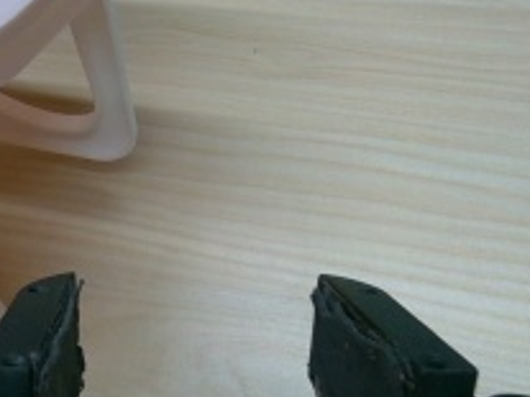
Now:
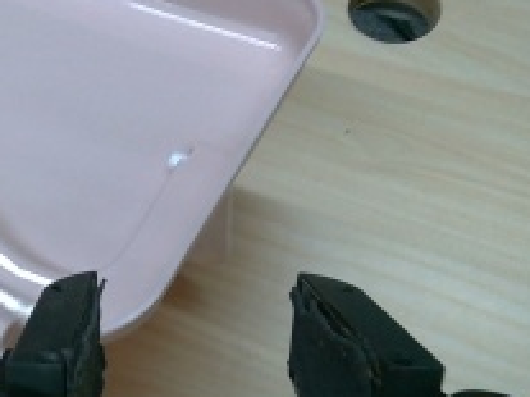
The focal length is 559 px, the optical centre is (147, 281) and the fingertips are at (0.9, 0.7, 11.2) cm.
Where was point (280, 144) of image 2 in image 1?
[190, 70]
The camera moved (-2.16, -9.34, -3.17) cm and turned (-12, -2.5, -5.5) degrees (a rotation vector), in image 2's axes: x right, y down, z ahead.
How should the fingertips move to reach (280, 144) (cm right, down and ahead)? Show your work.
Same point in image 1: (190, 70)
Lens distortion: small
Without the rotation = (190, 70) rotated by (12, 2.5, 5.5) degrees = (249, -72)
Parallax in y = -72 − 144 = -216 px
Pixels from centre = -72 − 281 = -353 px
Depth = (focal length × move down − pixels from centre × move ahead) / parallax = (559 × (-9.34) − (-353) × (-3.17)) / (-216) = (-5221.06 − 1119.01) / (-216) = -6340.07 / (-216) = 29.4 cm
Right of the camera = (x − centre x) × depth / focal length = (280 − 147) × 29.4 / 559 = 7.0 cm
Down from the camera = (y − centre y) × depth / focal length = (144 − 281) × 29.4 / 559 = -7.2 cm
Offset = (right, down, depth) − fingertips = (7.0, -7.2, 29.4) − (0.9, 0.7, 11.2) = (6.1, -7.9, 18.2) cm
Between the fingers? no
